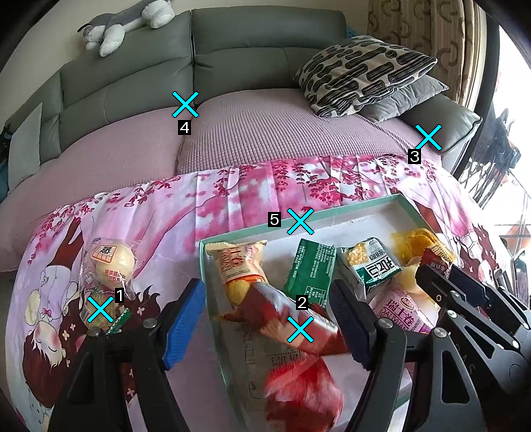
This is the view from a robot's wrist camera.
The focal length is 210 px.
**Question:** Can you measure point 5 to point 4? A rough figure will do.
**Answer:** 80 centimetres.

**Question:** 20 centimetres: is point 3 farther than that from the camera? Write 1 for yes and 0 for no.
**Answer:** 1

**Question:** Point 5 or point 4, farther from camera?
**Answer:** Point 4.

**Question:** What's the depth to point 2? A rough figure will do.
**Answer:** 11 centimetres.

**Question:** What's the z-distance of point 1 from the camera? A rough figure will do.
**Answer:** 16 centimetres.

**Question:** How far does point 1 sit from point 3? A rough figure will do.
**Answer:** 87 centimetres.

